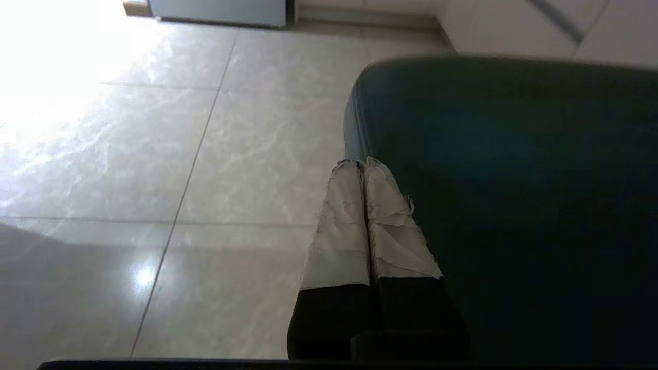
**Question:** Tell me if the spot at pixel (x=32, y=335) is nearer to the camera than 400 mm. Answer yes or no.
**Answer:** No.

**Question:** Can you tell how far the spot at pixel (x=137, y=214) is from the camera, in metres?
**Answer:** About 0.853 m.

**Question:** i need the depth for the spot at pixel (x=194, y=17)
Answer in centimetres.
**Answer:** About 151.3 cm.

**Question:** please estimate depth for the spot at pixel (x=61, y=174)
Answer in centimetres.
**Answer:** About 90.7 cm.

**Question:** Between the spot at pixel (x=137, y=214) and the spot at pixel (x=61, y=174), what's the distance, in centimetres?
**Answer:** About 26.9 cm.

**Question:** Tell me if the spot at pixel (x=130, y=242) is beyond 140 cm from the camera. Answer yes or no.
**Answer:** No.

